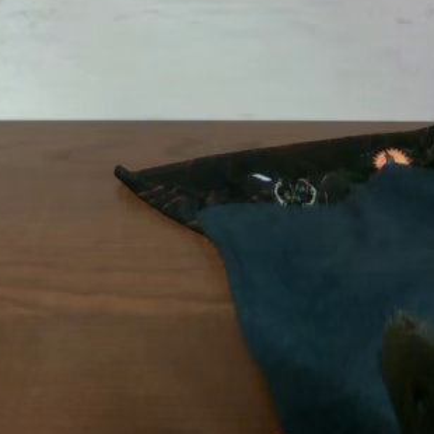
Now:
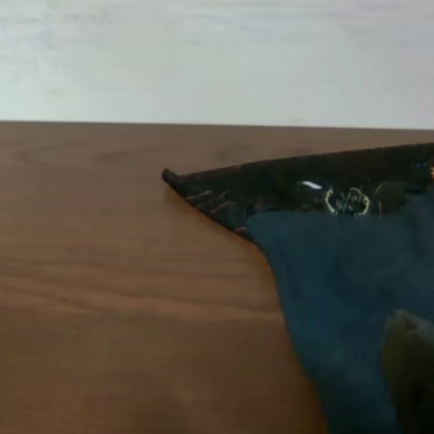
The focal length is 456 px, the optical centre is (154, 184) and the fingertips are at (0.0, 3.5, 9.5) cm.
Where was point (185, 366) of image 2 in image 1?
[138, 361]
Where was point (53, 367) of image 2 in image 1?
[4, 370]
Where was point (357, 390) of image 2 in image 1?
[304, 374]
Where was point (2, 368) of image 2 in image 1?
out of view
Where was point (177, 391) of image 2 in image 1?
[130, 387]
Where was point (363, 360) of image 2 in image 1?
[309, 344]
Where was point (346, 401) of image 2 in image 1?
[294, 385]
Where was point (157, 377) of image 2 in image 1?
[110, 374]
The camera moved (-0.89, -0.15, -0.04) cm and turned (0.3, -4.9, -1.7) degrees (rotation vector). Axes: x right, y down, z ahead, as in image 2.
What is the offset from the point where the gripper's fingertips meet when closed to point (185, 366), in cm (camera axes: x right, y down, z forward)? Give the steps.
In image 1: (138, 361)
Lens distortion: small, but there's too little parallax to triangulate reliably
Depth ≈ 28.9 cm
Right of the camera = (x - centre x) * depth / focal length = (185 - 154) * 28.9 / 456 = 2.0 cm
Down from the camera = (y - centre y) * depth / focal length = (366 - 184) * 28.9 / 456 = 11.5 cm
From the fingertips = (right, down, depth) - fingertips = (2.0, 11.5, 28.9) - (0.0, 3.5, 9.5) = (2.0, 8.0, 19.4) cm
Between the fingers? no
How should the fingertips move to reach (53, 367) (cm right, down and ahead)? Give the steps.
In image 1: (4, 370)
Lens distortion: small, but there's too little parallax to triangulate reliably
Depth ≈ 29.0 cm
Right of the camera = (x - centre x) * depth / focal length = (53 - 154) * 29.0 / 456 = -6.4 cm
Down from the camera = (y - centre y) * depth / focal length = (367 - 184) * 29.0 / 456 = 11.6 cm
From the fingertips = (right, down, depth) - fingertips = (-6.4, 11.6, 29.0) - (0.0, 3.5, 9.5) = (-6.4, 8.1, 19.5) cm
Between the fingers? no
